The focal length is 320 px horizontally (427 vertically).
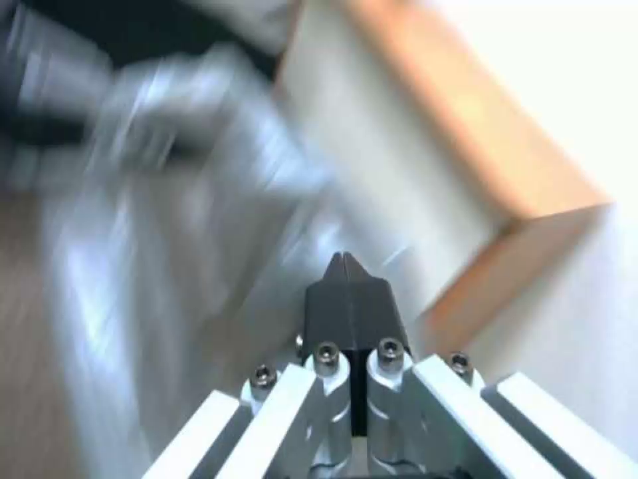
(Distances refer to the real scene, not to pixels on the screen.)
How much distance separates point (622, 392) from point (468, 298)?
1.120 ft

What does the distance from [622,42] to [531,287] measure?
305mm

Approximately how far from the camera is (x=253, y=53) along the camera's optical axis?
558 millimetres

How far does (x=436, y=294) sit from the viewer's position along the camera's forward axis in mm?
352

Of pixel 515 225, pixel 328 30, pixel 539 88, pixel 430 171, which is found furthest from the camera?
pixel 539 88

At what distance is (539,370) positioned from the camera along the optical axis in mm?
576

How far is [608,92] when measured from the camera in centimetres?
46.9

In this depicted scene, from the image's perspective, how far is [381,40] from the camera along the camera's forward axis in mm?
371

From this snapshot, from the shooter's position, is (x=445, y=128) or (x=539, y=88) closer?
(x=445, y=128)

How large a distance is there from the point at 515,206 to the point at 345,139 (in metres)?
0.224

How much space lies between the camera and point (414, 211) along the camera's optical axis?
362 mm

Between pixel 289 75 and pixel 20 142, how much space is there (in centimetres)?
41.6

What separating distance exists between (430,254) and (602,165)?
0.344m

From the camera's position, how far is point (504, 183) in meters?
0.282

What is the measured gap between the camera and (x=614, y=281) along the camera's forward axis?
0.483 m

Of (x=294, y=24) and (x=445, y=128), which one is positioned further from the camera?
(x=294, y=24)

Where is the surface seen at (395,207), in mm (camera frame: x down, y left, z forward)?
(-29, -90, 384)

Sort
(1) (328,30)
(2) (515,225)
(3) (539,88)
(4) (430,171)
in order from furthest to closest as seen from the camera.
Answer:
(3) (539,88), (1) (328,30), (4) (430,171), (2) (515,225)

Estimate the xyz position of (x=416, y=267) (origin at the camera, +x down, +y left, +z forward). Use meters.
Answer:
(0.023, -0.111, 0.367)

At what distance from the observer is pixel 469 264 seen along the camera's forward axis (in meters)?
0.317

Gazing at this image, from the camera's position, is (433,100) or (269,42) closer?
(433,100)

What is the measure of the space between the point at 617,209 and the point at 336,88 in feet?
1.434

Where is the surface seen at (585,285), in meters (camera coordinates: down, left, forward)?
(0.055, -0.428, 0.512)
